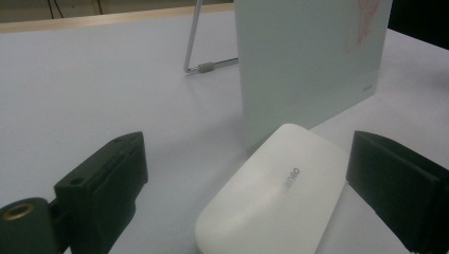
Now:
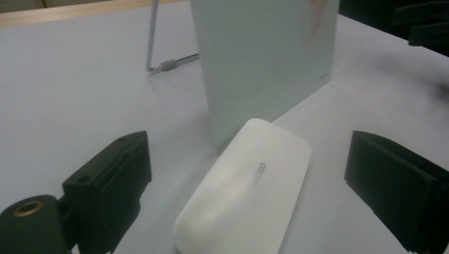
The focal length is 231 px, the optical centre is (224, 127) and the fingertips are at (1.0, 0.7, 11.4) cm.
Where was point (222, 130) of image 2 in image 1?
[255, 132]
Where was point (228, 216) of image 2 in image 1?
[253, 220]
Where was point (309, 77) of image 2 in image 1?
[352, 88]
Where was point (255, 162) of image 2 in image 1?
[288, 167]
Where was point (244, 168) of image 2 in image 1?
[274, 173]
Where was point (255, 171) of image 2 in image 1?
[287, 176]
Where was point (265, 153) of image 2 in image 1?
[299, 159]
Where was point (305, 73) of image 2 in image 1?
[347, 83]
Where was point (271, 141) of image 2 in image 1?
[306, 147]
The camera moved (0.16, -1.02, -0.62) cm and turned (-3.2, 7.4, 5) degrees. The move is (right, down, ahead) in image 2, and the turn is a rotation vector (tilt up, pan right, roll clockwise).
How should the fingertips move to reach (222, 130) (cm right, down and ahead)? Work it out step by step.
In image 1: (255, 132)
Lens distortion: small, but there's too little parallax to triangulate reliably
Depth by eye ≈ 20.1 cm
Right of the camera = (x - centre x) × depth / focal length = (222 - 224) × 20.1 / 231 = -0.2 cm
Down from the camera = (y - centre y) × depth / focal length = (130 - 127) × 20.1 / 231 = 0.3 cm
Offset = (right, down, depth) - fingertips = (-0.2, 0.3, 20.1) - (1.0, 0.7, 11.4) = (-1.2, -0.4, 8.7) cm
Would the fingertips close on that exact spot? no
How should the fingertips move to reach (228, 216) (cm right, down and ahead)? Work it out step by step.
In image 1: (253, 220)
Lens distortion: small
Corrected for the turn = (253, 220) rotated by (3.2, -7.4, -5) degrees = (230, 203)
Disparity in y = 203 - 216 = -13 px
Pixels from centre = 203 - 127 = 76 px
Depth = (focal length × move down - pixels from centre × move ahead) / disparity = (231 × (-1.02) - 76 × (-0.62)) / (-13) = (-235.62 - (-47.12)) / (-13) = -188.5 / (-13) = 14.5 cm
Right of the camera = (x - centre x) × depth / focal length = (228 - 224) × 14.5 / 231 = 0.3 cm
Down from the camera = (y - centre y) × depth / focal length = (216 - 127) × 14.5 / 231 = 5.6 cm
Offset = (right, down, depth) - fingertips = (0.3, 5.6, 14.5) - (1.0, 0.7, 11.4) = (-0.7, 4.9, 3.1) cm
Would the fingertips close on that exact spot? no
